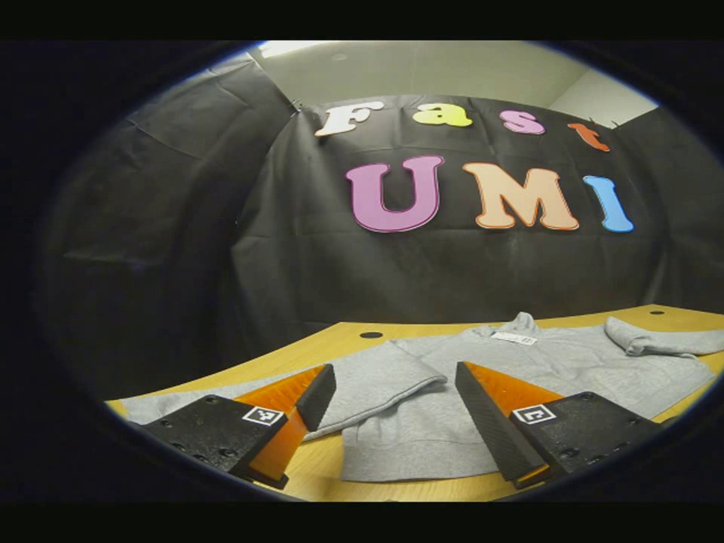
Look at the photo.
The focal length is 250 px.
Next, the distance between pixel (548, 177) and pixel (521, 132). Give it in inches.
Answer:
About 9.9 inches
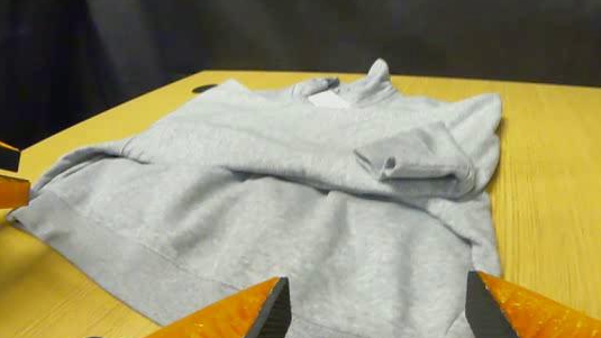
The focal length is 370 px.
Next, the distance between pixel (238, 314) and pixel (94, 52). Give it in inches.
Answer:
About 42.5 inches
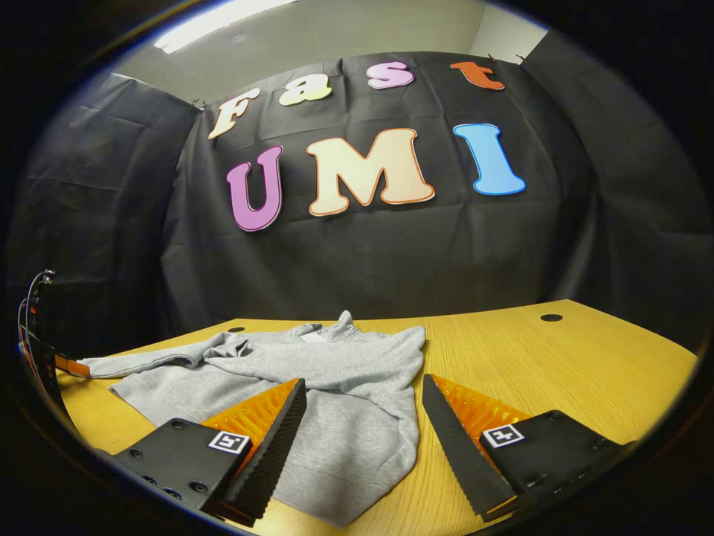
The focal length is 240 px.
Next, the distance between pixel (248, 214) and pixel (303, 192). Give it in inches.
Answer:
About 9.1 inches
